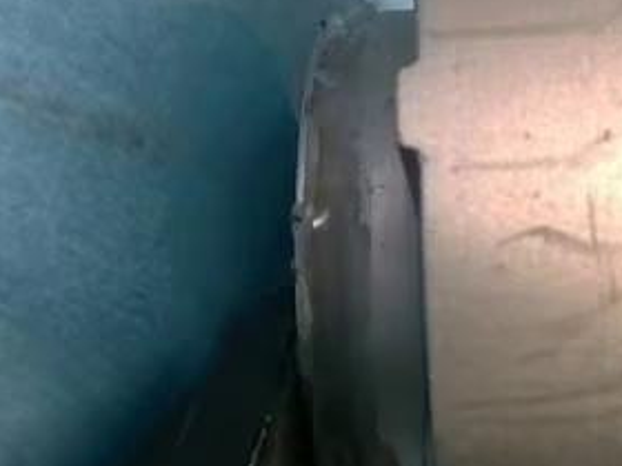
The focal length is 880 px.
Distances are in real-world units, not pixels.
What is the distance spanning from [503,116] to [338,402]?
30mm

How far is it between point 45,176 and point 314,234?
1.06 inches

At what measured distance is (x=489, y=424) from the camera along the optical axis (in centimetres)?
6.5

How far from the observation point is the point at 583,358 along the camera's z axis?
2.47 inches

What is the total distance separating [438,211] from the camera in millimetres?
65

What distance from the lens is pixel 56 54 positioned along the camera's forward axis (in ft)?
0.29

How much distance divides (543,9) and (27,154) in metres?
0.05

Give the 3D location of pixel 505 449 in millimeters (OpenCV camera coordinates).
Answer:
(15, 16, 66)

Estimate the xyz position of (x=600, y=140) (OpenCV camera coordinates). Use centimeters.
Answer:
(2.2, -0.7, 6.4)

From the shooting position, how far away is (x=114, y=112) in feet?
0.30

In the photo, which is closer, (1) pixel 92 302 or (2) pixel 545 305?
(2) pixel 545 305

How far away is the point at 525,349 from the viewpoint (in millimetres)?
63

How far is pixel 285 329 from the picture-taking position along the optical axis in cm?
8.7

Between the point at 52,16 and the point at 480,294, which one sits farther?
the point at 52,16

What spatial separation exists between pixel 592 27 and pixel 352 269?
0.092 ft

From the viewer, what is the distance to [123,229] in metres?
0.09

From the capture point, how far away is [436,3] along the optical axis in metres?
0.07

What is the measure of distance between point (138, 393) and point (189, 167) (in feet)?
0.08

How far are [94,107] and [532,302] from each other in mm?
50

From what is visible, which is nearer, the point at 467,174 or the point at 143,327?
the point at 467,174

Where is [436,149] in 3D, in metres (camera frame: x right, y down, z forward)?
(0.009, -0.006, 0.066)
